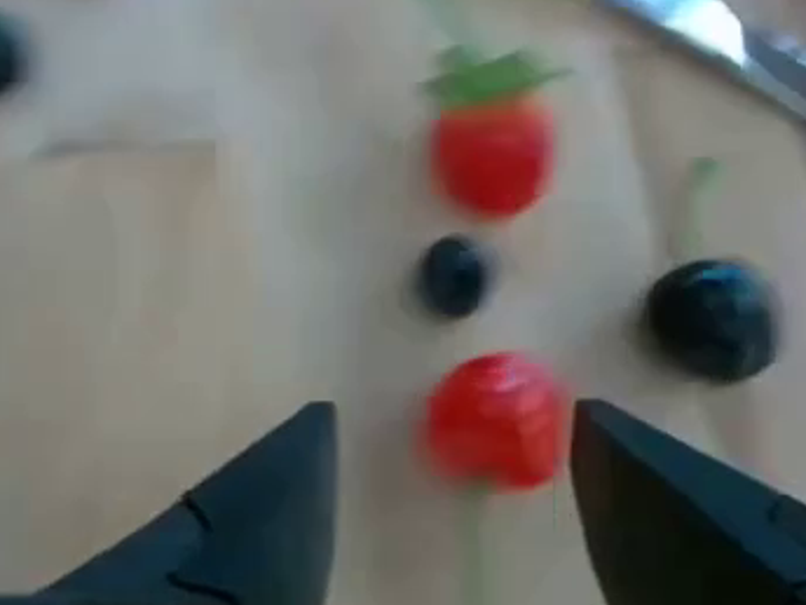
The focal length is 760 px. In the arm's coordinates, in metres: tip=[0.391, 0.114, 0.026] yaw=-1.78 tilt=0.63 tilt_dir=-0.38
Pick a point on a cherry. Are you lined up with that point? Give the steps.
Cherry: pixel (495, 416)
Where the gripper would land, going straight down: (431, 458)
Error right in the picture ≈ 0.009 m
Error up in the picture ≈ 0.007 m
Picture right, in the arm's axes = (cos(yaw), sin(yaw)) = (cos(-1.78), sin(-1.78)) = (-0.208, -0.978)
Picture up, in the arm's axes = (-sin(yaw), cos(yaw)) = (0.978, -0.208)
Move = error right * picture right + error up * picture up = 0.009 * (-0.208, -0.978) + 0.007 * (0.978, -0.208) = (0.005, -0.010) m
Goal = tip + move = (0.391, 0.114) + (0.005, -0.010) = (0.396, 0.104) m
Distance to move = sqrt(0.005^2 + (-0.010)^2) = 0.011 m
Lined up (within 0.02 m)? 0.011 < 0.02, so yes
